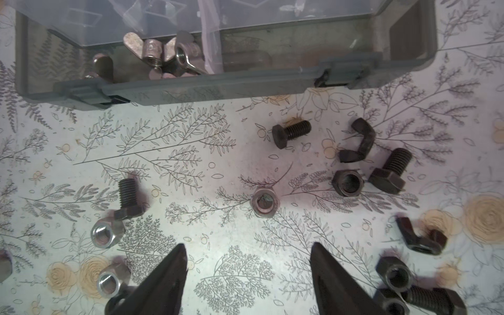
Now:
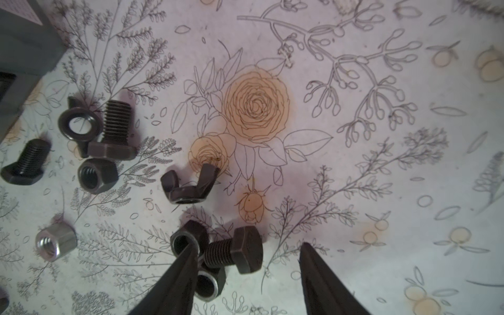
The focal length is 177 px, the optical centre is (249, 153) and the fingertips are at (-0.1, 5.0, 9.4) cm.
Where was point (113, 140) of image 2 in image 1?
[394, 170]
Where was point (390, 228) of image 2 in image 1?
out of view
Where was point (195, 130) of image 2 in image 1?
[438, 203]
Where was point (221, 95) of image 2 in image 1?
[469, 197]
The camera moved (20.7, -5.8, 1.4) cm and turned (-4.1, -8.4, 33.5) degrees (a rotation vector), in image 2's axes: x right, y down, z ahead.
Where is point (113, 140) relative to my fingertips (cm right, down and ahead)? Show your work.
Same point in image 1: (394, 170)
Lens distortion: small
Corrected for the turn = (394, 170) rotated by (4.1, 8.4, -33.5) degrees = (423, 55)
Disparity in x = 423 - 113 = 310 px
Pixels from centre = 423 - 249 = 174 px
Depth = (focal length · move right - pixels from centre · move ahead) / disparity = (177 · 20.7 - 174 · 1.4) / 310 = (3663.9 - 243.6) / 310 = 3420.3 / 310 = 11.0 cm
Right of the camera = (x - centre x) · depth / focal length = (113 - 249) · 11.0 / 177 = -8.5 cm
Down from the camera = (y - centre y) · depth / focal length = (140 - 153) · 11.0 / 177 = -0.8 cm
From the fingertips = (right, down, depth) - fingertips = (-8.5, -0.8, 11.0) - (-0.1, 5.0, 9.4) = (-8.4, -5.8, 1.6) cm
Between the fingers? no
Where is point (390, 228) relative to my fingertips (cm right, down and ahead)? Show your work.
Same point in image 1: out of view, so can't triangulate
Depth ≈ 9.4 cm
Right of the camera ≈ 7.6 cm
Down from the camera ≈ 3.8 cm
From the fingertips = (right, down, depth) - fingertips = (7.6, 3.8, 9.4) - (-0.1, 5.0, 9.4) = (7.7, -1.2, 0.0) cm
Between the fingers? no
